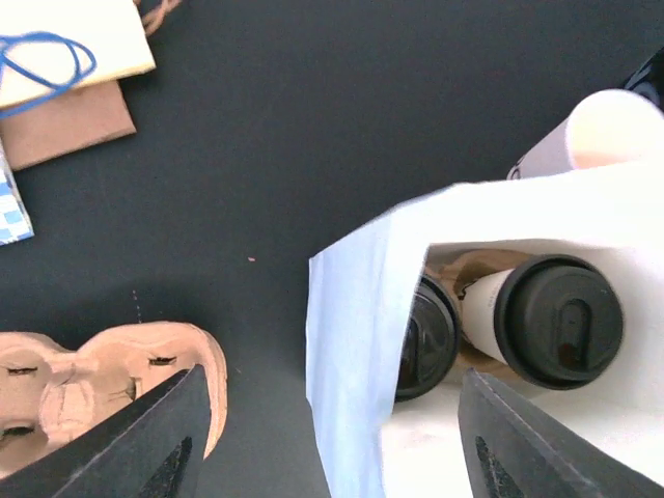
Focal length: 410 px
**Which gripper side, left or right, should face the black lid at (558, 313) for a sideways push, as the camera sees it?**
Right.

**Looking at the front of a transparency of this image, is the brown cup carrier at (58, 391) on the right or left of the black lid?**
Left.

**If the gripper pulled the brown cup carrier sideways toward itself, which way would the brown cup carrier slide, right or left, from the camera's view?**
Right.

